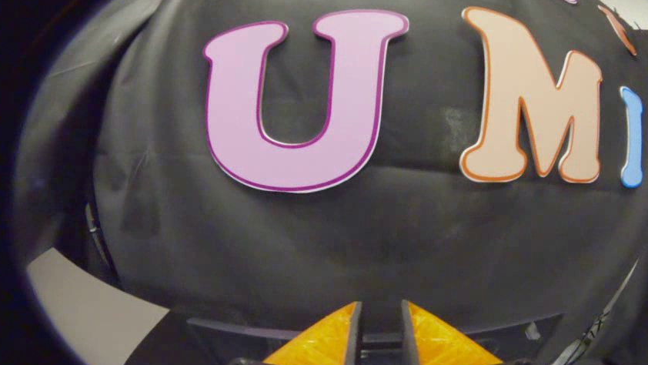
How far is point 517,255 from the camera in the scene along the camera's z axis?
1.006 ft

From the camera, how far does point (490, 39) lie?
0.742 feet

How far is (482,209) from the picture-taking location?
0.996ft

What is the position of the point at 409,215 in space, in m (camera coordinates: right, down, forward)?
(0.116, 0.052, 0.329)

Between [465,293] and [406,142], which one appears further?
[465,293]

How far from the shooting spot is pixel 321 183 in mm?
343

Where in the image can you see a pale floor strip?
(84, 311)

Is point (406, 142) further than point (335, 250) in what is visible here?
No

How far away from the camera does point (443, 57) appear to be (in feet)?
0.853

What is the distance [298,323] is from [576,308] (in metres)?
0.679

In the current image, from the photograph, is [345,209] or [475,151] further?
[345,209]

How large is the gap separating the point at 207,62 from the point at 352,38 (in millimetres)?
249

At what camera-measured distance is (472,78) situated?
10.13 inches

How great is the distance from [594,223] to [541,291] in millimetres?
199

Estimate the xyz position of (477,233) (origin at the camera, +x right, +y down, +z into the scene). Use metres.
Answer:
(0.223, 0.085, 0.313)

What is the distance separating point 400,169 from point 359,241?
0.133 m

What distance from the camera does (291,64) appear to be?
12.39 inches

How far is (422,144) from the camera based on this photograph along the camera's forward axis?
29.8 centimetres
